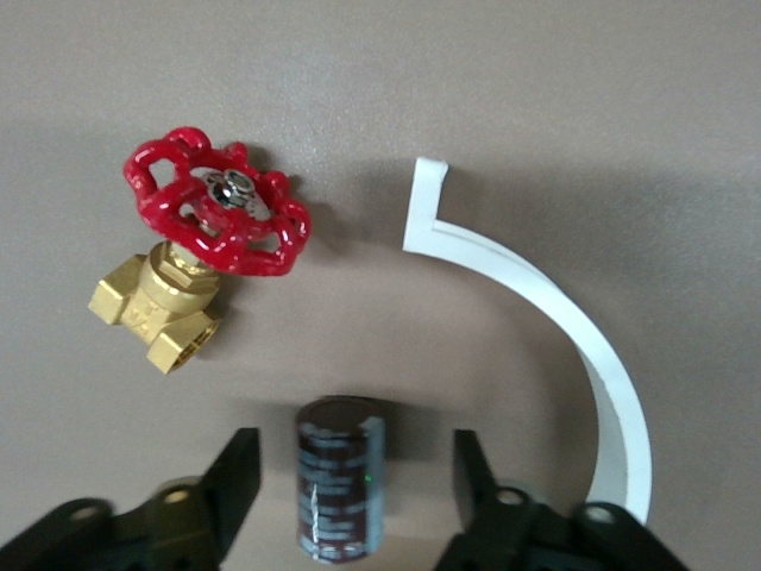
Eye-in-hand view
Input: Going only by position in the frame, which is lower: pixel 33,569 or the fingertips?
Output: Pixel 33,569
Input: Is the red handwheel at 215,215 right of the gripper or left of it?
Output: Left
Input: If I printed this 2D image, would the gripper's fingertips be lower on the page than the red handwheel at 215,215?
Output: Yes
